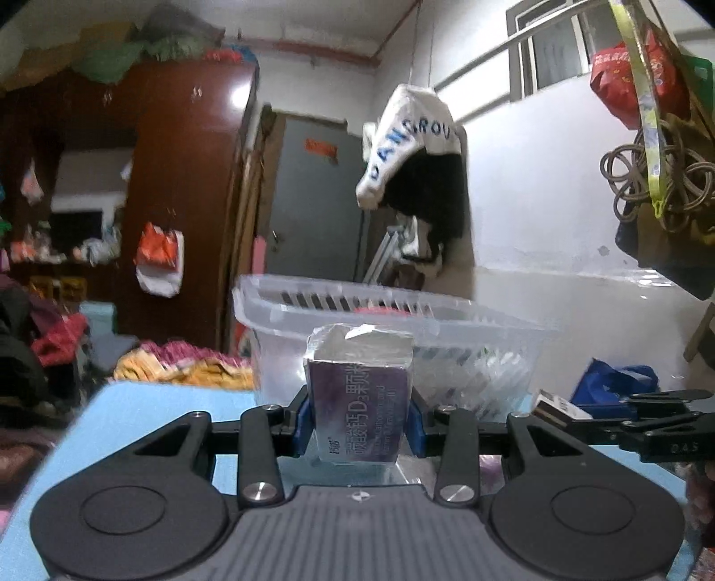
sensor-to-purple box at pixel 359,397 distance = 13 cm
sensor-to-surface at 439,262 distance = 144 cm
sensor-to-surface at 626,317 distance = 63 cm
sensor-to-surface at 440,279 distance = 151 cm
sensor-to-surface at 169,355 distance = 105 cm
sensor-to-surface at 151,288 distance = 195 cm
which nearer the surface at 498,64 vs the surface at 182,255 = The surface at 498,64
the surface at 440,279 ↔ the surface at 169,355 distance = 120 cm
